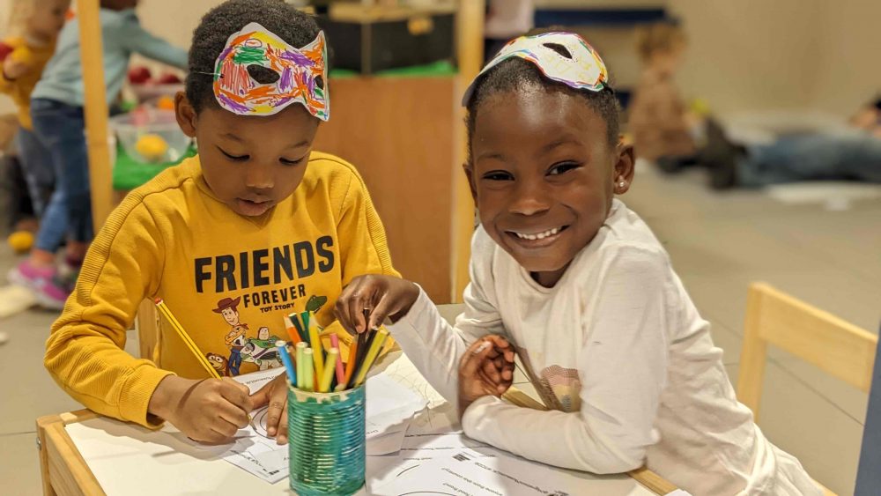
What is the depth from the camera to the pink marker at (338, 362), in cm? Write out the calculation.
Opposite edges: (329, 333), (342, 385)
Physical size across the line of sight ≈ 4.5 cm
Size in the image = sqrt((342 - 329)^2 + (385 - 333)^2) = 54 px
Focal length ≈ 890 px
Depth = focal length * physical size / size in the image = 890 * 4.5 / 54 = 74.2 cm
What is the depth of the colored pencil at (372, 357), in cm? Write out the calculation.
Opposite edges: (385, 329), (355, 387)
Physical size across the line of sight ≈ 5.6 cm
Size in the image = sqrt((385 - 355)^2 + (387 - 329)^2) = 65 px
Depth = focal length * physical size / size in the image = 890 * 5.6 / 65 = 76.7 cm
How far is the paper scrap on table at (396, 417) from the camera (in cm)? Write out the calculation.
Opposite edges: (384, 372), (384, 455)
Physical size across the line of sight ≈ 9.0 cm
Size in the image = 455 - 372 = 83 px
Depth = focal length * physical size / size in the image = 890 * 9.0 / 83 = 96.5 cm
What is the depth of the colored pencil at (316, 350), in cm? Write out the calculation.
Opposite edges: (310, 313), (318, 387)
Physical size across the line of sight ≈ 6.4 cm
Size in the image = sqrt((318 - 310)^2 + (387 - 313)^2) = 74 px
Depth = focal length * physical size / size in the image = 890 * 6.4 / 74 = 77.0 cm
